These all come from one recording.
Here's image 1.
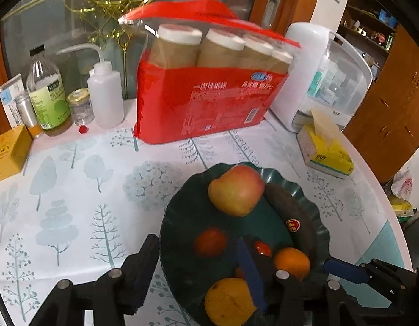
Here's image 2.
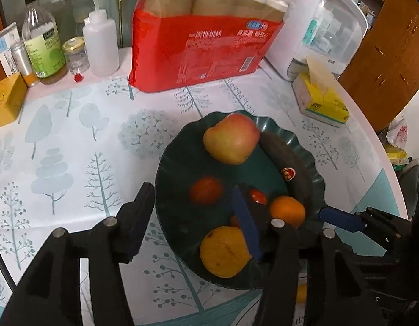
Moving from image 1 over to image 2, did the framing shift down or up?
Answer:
Down.
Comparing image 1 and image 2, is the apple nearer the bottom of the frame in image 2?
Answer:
No.
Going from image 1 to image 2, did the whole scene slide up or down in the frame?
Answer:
Up.
